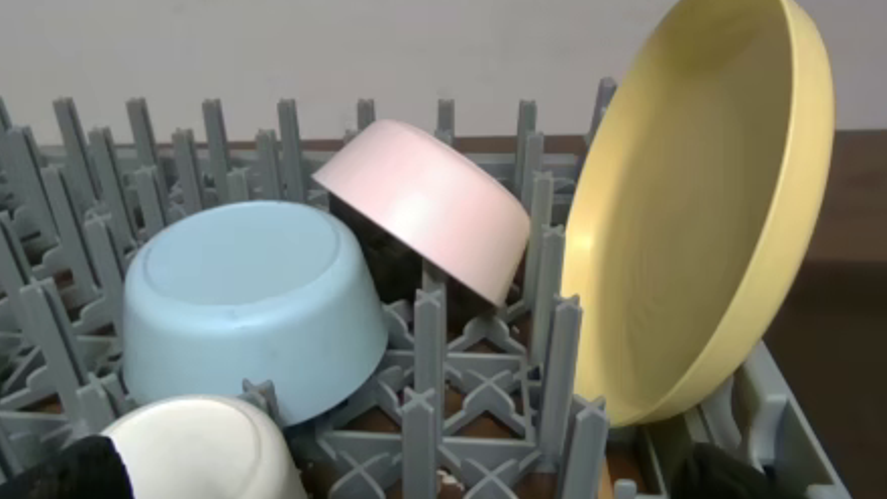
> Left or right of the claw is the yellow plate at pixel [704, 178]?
right
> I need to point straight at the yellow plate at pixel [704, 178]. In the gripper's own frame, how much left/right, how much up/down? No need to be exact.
5 in right, 1 in down
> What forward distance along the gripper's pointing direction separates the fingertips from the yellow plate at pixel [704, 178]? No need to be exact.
7 in
